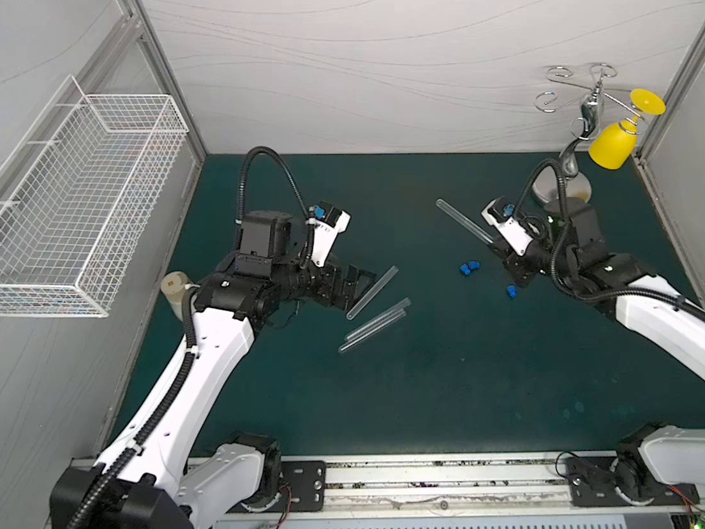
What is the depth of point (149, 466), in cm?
40.1
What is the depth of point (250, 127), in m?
1.202
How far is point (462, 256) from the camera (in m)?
0.836
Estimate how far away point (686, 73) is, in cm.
107.1
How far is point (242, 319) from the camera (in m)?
0.523
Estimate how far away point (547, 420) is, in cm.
81.9
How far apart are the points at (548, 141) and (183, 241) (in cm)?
93.7
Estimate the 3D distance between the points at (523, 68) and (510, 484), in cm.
81.8
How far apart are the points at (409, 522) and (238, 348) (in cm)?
43.4
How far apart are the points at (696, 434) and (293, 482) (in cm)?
59.1
